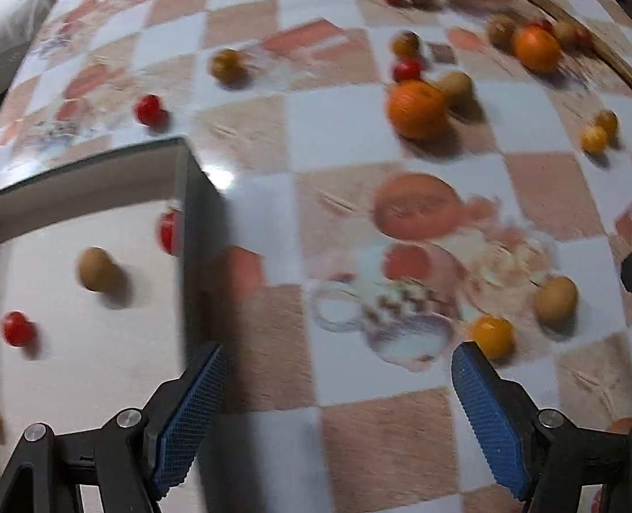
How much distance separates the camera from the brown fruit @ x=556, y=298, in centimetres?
14.9
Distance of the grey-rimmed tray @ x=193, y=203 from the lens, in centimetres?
17.4
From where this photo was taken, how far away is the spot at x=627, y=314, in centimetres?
16.1
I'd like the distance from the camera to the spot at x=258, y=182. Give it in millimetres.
200
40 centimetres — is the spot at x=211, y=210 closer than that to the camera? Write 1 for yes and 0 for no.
1
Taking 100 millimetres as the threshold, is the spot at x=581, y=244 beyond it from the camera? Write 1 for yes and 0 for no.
1
